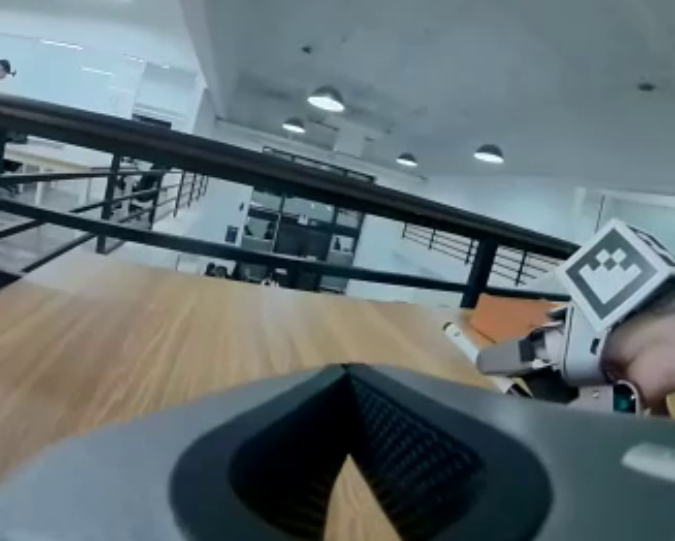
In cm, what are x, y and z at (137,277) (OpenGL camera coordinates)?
(-33.9, -2.2, -48.3)

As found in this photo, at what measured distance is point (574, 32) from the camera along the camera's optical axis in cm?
234.4

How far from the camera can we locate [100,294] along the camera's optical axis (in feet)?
1.281

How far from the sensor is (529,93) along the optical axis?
3877mm

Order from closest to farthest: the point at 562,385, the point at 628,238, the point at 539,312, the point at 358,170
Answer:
the point at 628,238
the point at 562,385
the point at 539,312
the point at 358,170

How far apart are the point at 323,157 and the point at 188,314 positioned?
7120 millimetres

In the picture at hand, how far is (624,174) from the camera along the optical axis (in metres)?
3.947

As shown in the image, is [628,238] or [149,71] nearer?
[628,238]

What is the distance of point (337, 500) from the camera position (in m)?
0.217

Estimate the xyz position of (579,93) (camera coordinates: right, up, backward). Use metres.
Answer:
(3.604, 2.459, -3.419)

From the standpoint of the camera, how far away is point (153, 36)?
3.536 m

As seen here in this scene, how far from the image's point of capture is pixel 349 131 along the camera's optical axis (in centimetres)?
632.8

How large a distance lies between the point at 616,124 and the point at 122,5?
7728mm

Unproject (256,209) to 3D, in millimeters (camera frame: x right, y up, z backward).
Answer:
(-1969, 1453, -7350)

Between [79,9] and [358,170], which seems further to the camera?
[358,170]

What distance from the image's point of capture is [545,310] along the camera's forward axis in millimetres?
666

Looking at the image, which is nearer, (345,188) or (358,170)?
(345,188)

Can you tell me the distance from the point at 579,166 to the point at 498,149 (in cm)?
157.6

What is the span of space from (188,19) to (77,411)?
10.113ft

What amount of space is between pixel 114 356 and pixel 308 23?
15.266 feet

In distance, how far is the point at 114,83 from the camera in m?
3.547

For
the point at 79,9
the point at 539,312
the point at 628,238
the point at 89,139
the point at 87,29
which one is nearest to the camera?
the point at 628,238

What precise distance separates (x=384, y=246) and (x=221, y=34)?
6577 millimetres
